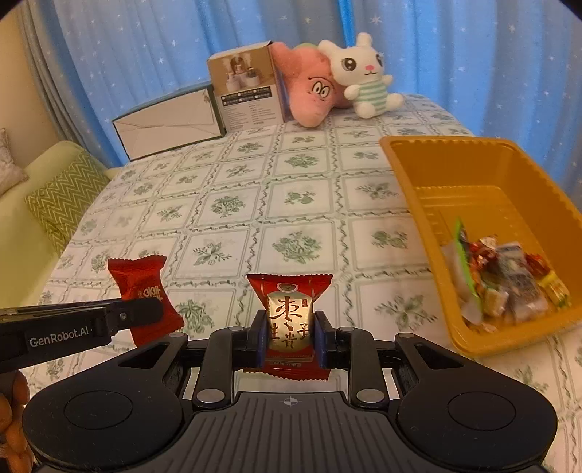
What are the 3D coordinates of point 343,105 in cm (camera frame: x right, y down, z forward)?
(12.0, -30.2, 56.9)

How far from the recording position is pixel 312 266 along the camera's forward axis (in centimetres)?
27.5

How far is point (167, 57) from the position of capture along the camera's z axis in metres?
0.76

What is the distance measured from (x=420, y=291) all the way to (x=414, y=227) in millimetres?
87

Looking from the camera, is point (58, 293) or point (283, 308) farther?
point (58, 293)

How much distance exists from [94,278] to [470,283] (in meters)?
0.46

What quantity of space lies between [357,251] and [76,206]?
4.077 feet

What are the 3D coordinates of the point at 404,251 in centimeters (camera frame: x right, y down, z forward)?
(11.8, 1.4, 26.7)

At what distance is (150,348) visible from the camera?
2.95 inches

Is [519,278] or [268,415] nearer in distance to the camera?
[268,415]

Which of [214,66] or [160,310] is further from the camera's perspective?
[214,66]

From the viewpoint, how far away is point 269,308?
5.22 inches

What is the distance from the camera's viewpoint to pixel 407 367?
6.8 cm

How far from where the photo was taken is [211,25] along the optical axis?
0.70m

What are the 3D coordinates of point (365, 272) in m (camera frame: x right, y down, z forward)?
(0.073, 0.034, 0.258)

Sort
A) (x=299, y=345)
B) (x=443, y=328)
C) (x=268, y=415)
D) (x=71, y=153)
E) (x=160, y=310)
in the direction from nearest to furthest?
(x=268, y=415)
(x=299, y=345)
(x=160, y=310)
(x=443, y=328)
(x=71, y=153)

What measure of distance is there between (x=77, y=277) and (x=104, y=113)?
1132 mm

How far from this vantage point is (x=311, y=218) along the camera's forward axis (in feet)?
1.07

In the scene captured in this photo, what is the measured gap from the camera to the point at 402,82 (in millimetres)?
639

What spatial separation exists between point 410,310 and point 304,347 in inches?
5.47

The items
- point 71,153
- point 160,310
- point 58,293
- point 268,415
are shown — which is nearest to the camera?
point 268,415

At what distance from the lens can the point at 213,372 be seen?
0.07 metres

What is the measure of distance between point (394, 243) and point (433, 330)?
0.11 m
